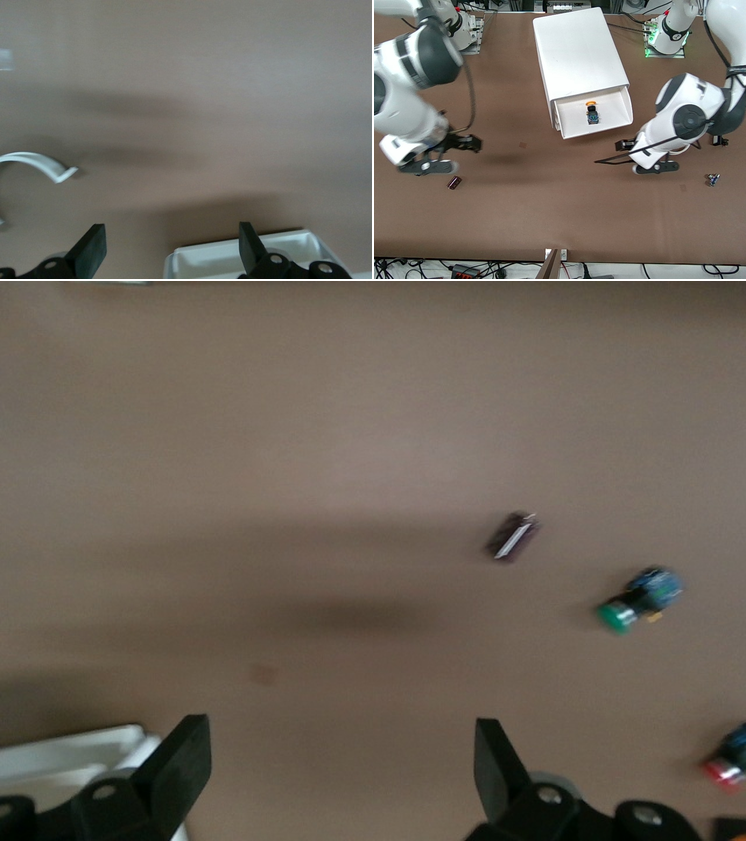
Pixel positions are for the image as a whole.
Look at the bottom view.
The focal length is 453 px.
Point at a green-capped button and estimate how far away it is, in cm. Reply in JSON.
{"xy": [635, 602], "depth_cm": 47.2}
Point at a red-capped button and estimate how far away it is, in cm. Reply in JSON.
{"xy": [725, 765], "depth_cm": 50.3}
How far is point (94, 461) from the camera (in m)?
0.49
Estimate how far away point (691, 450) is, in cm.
46.6
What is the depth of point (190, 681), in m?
0.53
